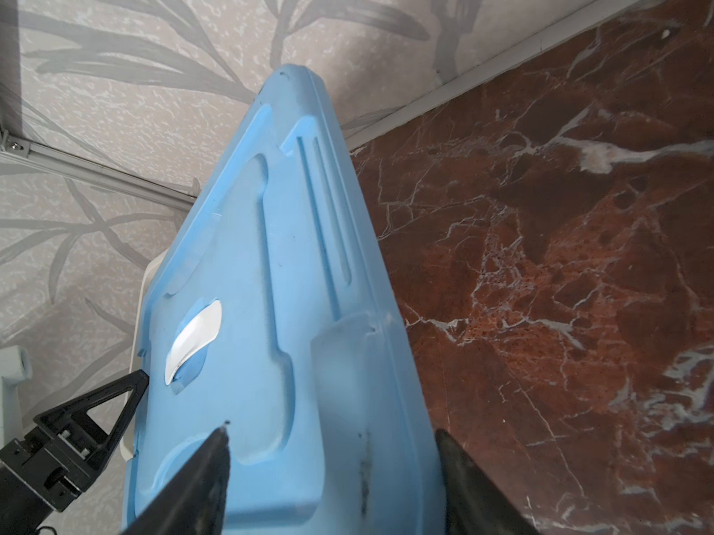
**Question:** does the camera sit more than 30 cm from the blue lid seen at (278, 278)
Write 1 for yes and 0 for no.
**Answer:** 0

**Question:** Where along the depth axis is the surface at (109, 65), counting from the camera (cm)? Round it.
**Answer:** 34 cm

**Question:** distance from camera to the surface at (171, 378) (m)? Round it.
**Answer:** 0.24 m

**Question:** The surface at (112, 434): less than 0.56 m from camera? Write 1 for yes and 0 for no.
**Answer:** 1

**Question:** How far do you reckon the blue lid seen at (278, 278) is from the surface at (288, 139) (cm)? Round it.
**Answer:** 7 cm

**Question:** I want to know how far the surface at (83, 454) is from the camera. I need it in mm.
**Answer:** 219 mm

